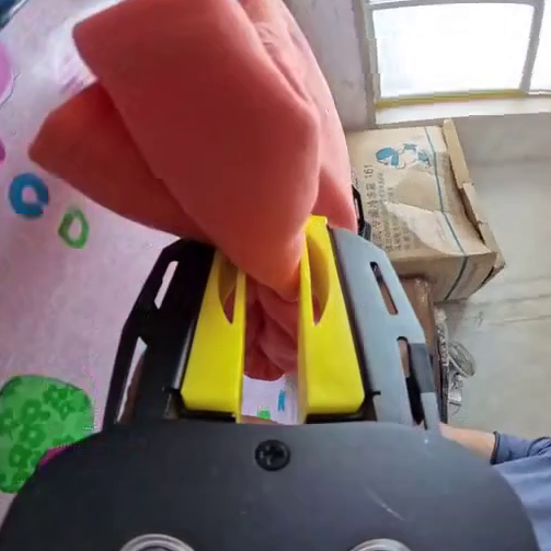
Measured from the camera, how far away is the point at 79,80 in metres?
0.28

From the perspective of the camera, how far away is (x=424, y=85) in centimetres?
224.5

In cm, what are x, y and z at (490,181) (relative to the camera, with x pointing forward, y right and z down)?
(257.3, 218.4, -85.6)

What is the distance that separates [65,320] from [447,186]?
2301 millimetres

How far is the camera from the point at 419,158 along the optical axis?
6.645 ft

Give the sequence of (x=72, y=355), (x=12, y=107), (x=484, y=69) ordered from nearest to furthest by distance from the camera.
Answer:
(x=12, y=107) → (x=72, y=355) → (x=484, y=69)

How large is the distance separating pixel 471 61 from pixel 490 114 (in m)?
0.49

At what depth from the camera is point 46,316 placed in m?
0.28

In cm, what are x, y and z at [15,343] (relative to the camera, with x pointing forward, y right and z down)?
(23.7, -25.3, 7.9)

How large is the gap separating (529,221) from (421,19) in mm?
2044

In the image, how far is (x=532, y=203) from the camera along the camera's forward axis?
2.35 meters

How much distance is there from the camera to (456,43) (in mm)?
1798

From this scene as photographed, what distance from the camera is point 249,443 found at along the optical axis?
5.5 cm

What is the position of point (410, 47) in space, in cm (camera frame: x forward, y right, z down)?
(191.3, 114.0, -179.2)

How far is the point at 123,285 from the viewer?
0.39 m

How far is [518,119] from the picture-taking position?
2082 millimetres

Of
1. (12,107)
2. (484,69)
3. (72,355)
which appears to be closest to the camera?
(12,107)

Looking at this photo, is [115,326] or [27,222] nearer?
[27,222]

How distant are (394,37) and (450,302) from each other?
2166 millimetres

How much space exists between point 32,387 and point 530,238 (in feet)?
10.79

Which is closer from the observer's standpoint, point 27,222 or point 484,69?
point 27,222

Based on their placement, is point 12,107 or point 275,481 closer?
point 275,481

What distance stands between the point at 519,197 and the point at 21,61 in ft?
11.51
